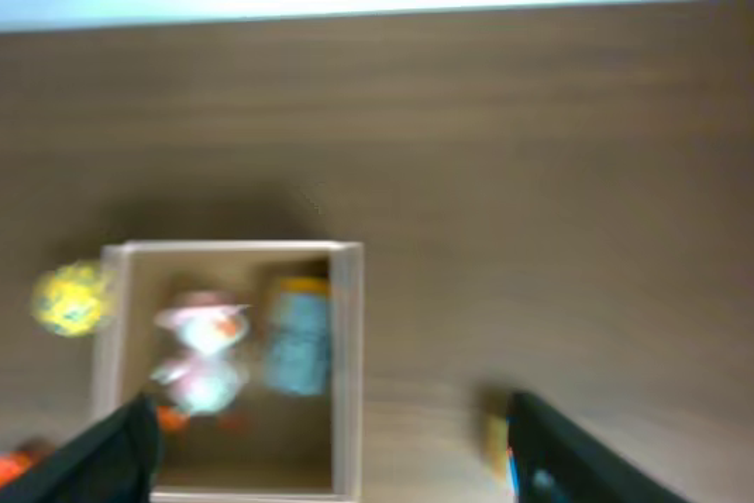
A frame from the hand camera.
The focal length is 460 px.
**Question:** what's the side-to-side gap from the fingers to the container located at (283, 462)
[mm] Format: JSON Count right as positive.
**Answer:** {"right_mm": -35}

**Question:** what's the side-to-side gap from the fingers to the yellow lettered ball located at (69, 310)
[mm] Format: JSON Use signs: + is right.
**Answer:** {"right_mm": -232}

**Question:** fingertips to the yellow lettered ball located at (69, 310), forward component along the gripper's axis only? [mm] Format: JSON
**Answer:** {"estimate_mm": 282}

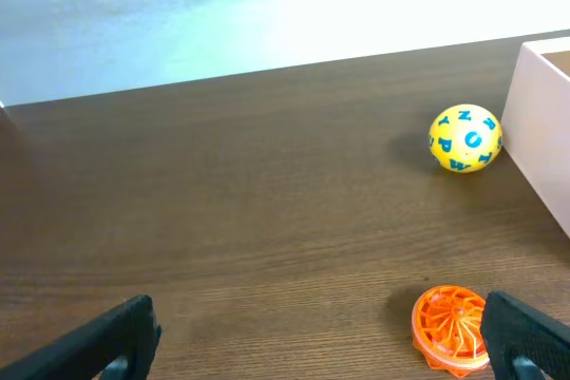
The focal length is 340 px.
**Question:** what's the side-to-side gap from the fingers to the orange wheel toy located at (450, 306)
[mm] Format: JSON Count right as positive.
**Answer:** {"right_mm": 82}

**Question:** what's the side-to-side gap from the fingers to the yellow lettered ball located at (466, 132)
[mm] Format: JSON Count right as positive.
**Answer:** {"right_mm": 126}

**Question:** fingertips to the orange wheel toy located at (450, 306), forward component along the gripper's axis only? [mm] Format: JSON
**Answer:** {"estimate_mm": 94}

